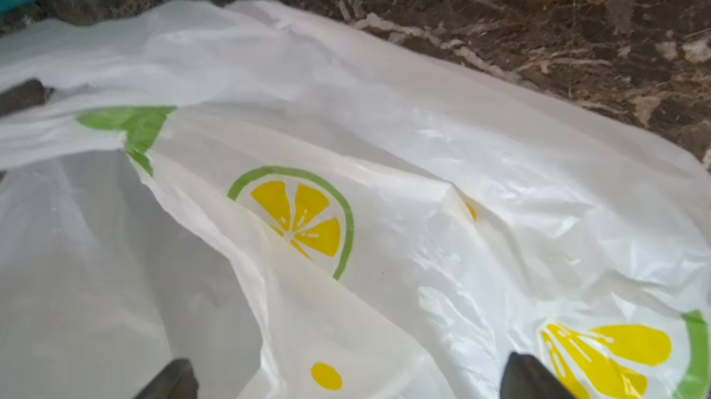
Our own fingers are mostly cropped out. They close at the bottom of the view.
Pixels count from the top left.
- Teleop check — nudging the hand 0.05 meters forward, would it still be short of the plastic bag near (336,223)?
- Yes.
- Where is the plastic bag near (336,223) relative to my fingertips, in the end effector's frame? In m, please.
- Left by 0.010 meters, down by 0.034 meters, forward by 0.105 meters.
